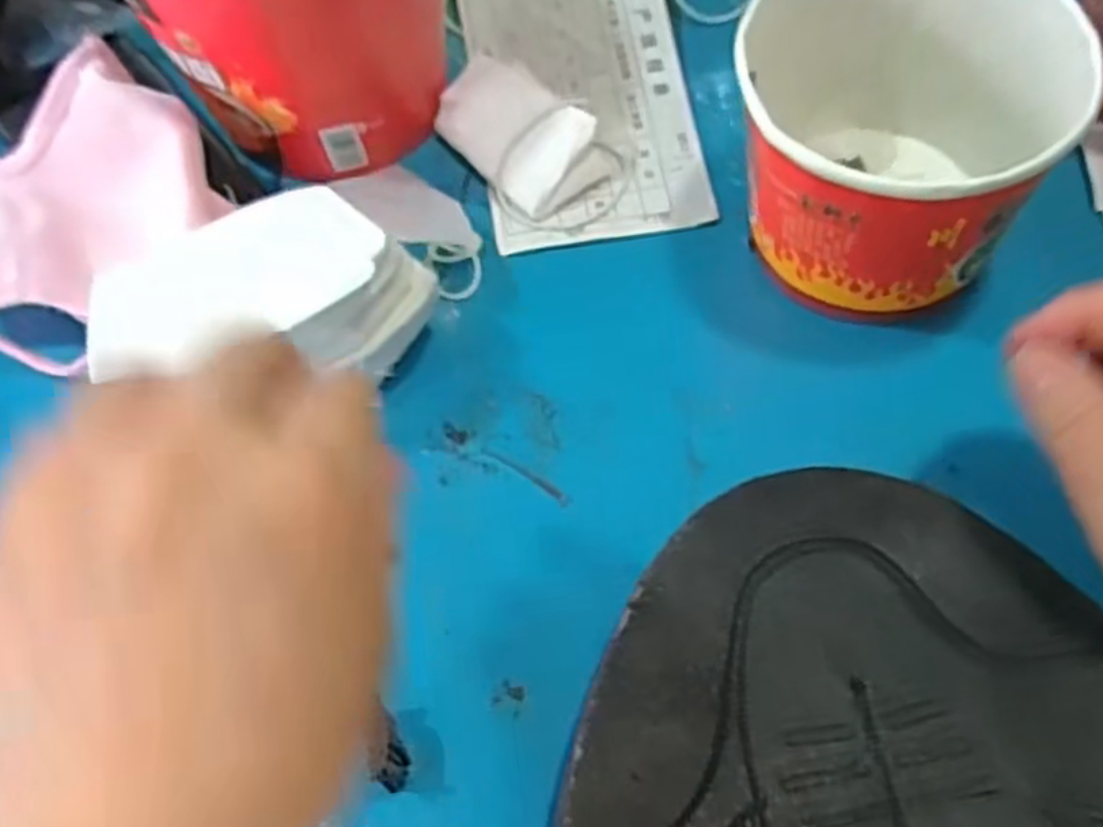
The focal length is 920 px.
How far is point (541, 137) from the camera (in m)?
0.383
